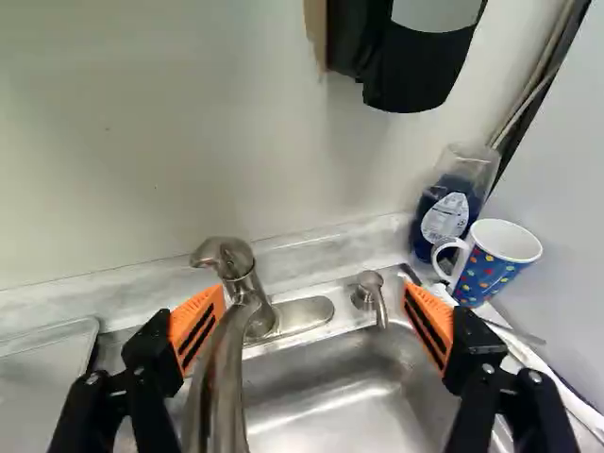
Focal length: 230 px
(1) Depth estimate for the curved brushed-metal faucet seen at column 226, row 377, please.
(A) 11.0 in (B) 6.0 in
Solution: (B) 6.0 in
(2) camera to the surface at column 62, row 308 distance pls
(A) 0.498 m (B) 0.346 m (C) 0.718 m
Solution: (B) 0.346 m
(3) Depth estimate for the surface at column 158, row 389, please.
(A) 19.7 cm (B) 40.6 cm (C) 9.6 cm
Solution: (C) 9.6 cm
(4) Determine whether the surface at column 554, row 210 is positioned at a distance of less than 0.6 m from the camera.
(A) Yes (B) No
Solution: (A) Yes
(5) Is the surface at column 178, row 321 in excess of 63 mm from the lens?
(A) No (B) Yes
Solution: (B) Yes
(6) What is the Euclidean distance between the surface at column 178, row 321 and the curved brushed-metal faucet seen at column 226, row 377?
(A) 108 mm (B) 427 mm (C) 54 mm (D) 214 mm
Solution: (C) 54 mm
